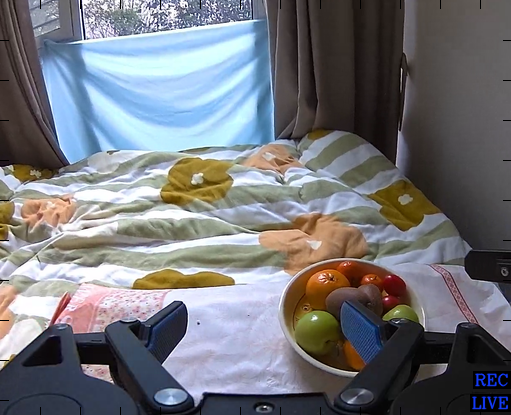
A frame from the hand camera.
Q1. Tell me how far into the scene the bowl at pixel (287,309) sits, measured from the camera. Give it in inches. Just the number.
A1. 15.5

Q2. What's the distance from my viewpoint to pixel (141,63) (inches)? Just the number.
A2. 52.7

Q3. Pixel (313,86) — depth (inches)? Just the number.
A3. 47.1

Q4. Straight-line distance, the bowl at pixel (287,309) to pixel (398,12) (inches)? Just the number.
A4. 54.0

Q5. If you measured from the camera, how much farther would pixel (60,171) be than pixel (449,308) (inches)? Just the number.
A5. 36.8

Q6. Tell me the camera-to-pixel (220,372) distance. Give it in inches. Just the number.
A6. 13.4

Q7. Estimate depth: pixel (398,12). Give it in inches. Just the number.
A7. 43.5

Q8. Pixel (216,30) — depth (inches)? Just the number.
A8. 51.3

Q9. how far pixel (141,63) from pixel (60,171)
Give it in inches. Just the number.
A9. 25.4

